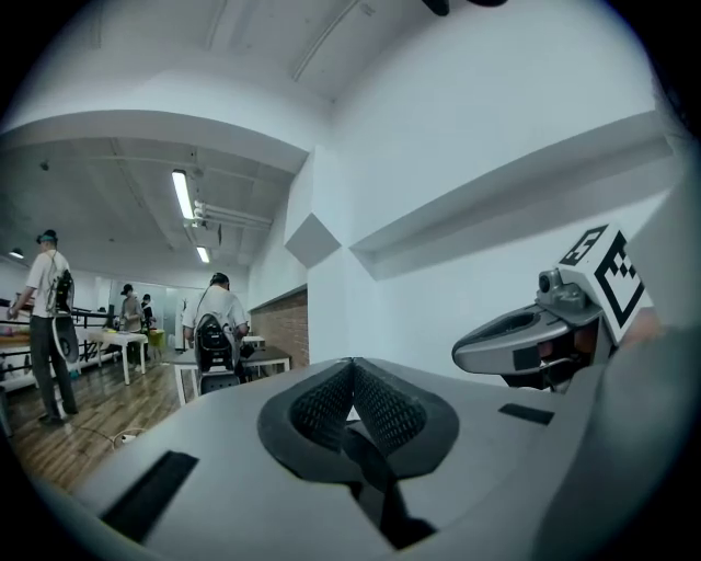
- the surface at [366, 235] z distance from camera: 68.5 cm.
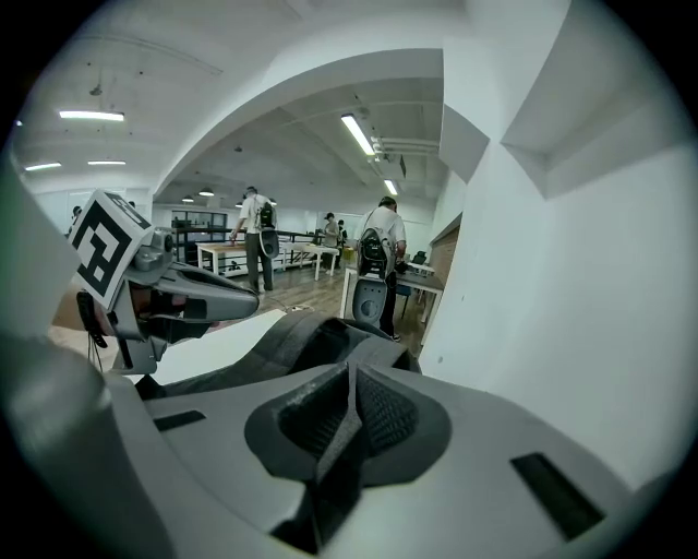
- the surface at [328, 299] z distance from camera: 335.7 cm.
